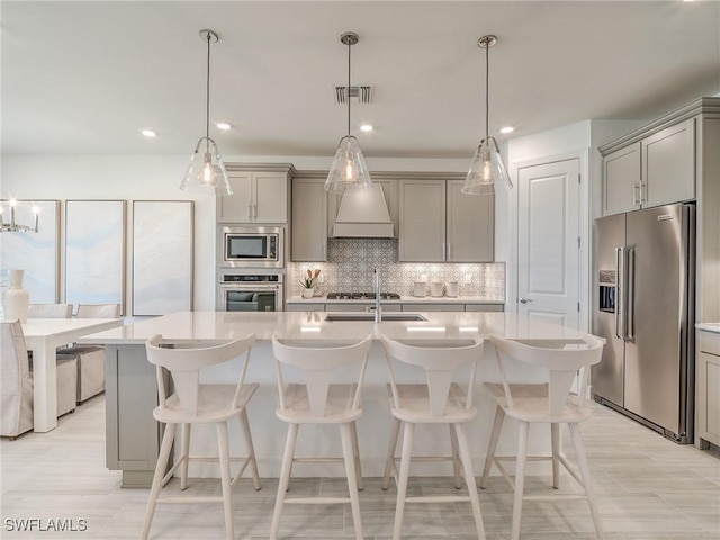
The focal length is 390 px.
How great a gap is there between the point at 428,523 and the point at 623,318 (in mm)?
2347

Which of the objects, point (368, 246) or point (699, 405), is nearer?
point (699, 405)

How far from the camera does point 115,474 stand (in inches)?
89.8

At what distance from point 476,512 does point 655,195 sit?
8.99 ft

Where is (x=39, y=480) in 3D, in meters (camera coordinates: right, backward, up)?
(-1.83, -2.21, -1.21)

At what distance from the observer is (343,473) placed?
2.28 meters

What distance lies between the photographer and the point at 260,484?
2.14m

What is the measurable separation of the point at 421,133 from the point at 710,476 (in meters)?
3.40

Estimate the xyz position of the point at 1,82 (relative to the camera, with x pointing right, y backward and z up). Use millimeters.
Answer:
(-2693, -2896, 1408)

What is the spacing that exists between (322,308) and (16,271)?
2660mm

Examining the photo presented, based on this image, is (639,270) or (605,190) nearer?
(639,270)

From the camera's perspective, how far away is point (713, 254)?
2615 mm

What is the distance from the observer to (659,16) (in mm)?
2135

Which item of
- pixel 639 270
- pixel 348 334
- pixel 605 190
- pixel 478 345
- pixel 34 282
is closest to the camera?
pixel 478 345

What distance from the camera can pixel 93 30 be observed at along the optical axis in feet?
7.45

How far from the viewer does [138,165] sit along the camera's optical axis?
15.4ft

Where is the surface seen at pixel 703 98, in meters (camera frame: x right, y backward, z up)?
(2.29, -2.56, 1.14)

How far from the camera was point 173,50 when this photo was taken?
245 centimetres

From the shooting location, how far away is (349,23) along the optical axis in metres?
2.18

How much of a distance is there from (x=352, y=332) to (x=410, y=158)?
127 inches

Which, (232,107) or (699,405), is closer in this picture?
(699,405)

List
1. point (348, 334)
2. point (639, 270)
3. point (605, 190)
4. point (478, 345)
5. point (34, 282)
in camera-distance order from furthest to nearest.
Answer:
point (34, 282) > point (605, 190) > point (639, 270) > point (348, 334) > point (478, 345)

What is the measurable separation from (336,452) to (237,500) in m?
0.57
